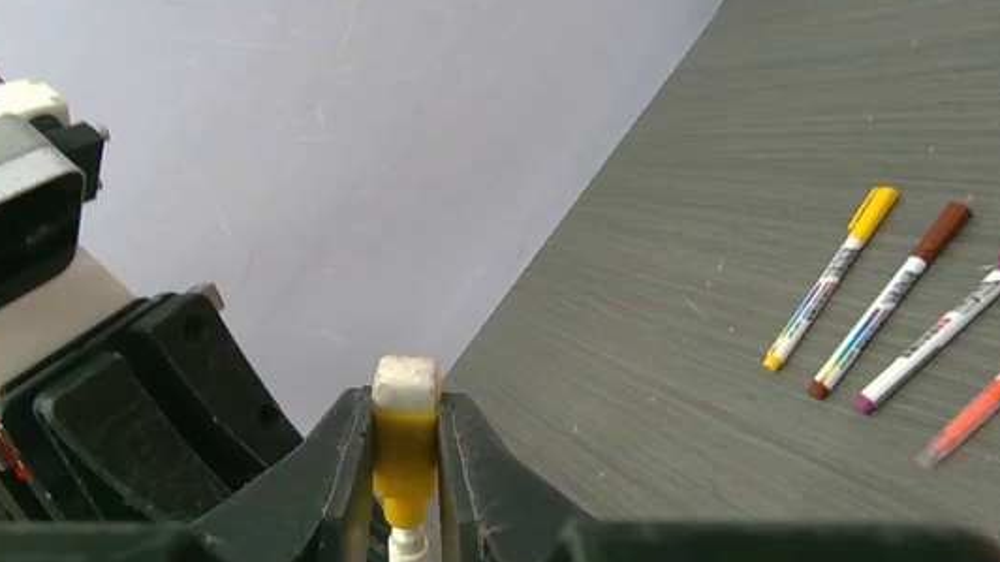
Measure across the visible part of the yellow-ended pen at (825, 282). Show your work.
Actual span ≈ 14.0 cm
Edge pixels: (769, 367), (889, 187)
Apparent span = √((889 - 769)² + (367 - 187)²) = 216 px
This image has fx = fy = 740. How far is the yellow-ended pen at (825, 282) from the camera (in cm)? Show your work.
Depth = focal length · actual span / apparent span = 740 · 14.0 / 216 = 48.0 cm
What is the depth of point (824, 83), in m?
0.590
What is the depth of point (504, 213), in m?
0.824
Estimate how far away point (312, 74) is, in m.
0.719
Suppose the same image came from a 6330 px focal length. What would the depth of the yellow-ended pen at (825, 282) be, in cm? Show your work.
Depth = focal length · actual span / apparent span = 6330 · 14.0 / 216 = 410.3 cm
